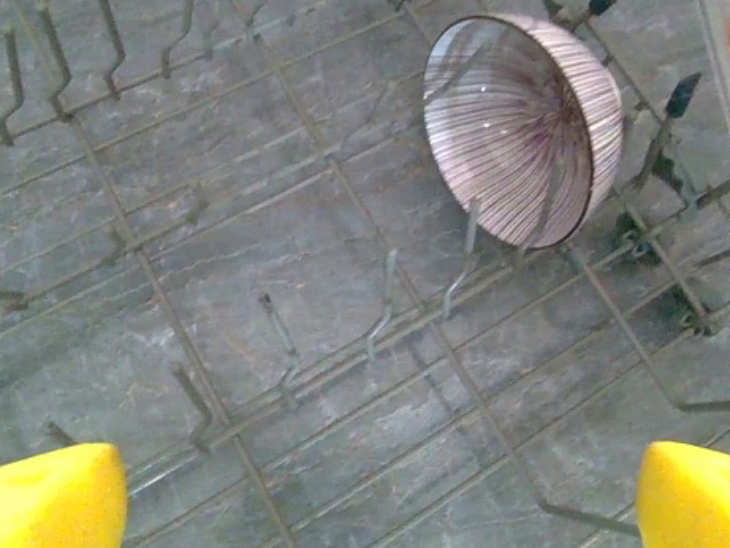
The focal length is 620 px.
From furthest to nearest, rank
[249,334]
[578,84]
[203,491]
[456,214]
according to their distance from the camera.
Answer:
[456,214] → [249,334] → [203,491] → [578,84]

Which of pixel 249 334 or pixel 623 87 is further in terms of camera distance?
pixel 623 87

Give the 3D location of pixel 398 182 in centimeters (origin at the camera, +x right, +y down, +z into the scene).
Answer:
(2.0, -5.5, 36.9)

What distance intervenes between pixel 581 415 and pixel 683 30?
0.926 feet

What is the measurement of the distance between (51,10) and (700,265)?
0.427 metres

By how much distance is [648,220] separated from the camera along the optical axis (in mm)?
377

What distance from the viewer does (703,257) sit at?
0.374m

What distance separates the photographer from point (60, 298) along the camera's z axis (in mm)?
335

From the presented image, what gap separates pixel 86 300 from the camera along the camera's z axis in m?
0.335

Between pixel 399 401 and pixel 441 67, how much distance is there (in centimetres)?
17.6

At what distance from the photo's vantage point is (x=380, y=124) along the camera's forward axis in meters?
0.379

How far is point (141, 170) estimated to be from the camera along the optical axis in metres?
0.357

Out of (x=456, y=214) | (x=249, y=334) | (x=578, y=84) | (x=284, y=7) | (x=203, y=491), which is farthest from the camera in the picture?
(x=284, y=7)

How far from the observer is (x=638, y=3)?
16.64 inches

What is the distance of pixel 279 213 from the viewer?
358mm

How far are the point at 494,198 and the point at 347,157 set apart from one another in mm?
93

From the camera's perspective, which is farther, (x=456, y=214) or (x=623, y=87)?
(x=623, y=87)

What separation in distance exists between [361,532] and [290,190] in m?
0.187

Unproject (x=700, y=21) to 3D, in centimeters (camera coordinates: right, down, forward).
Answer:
(24.0, -18.1, 42.4)

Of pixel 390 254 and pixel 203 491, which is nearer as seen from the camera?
pixel 203 491

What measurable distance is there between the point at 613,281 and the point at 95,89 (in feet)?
1.085

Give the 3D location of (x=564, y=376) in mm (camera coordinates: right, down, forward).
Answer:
(112, 57, 347)

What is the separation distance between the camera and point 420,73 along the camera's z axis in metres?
0.388
